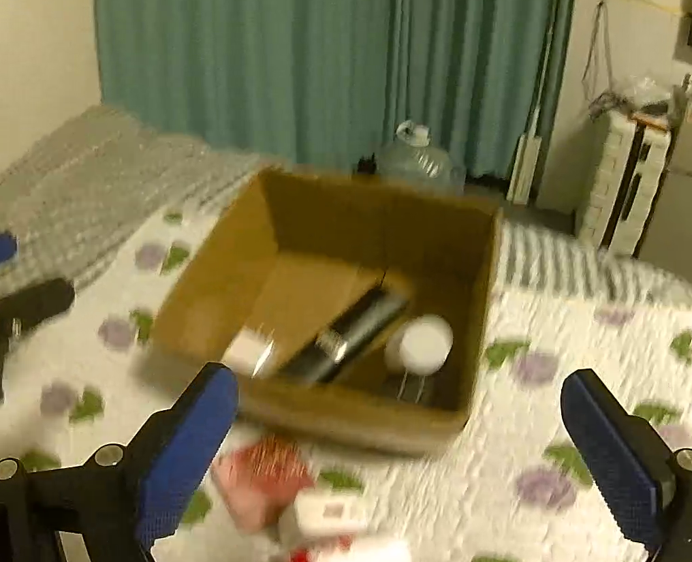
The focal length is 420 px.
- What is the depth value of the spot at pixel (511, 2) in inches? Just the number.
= 61.4
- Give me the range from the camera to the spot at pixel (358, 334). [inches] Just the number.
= 14.4
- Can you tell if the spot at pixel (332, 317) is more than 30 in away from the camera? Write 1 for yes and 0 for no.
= 0
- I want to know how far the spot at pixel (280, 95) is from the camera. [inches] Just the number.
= 56.9
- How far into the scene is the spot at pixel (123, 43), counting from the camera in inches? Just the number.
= 34.3
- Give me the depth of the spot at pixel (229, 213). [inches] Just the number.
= 13.1
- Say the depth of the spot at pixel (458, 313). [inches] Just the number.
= 14.9
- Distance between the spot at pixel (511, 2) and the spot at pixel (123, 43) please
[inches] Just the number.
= 66.7
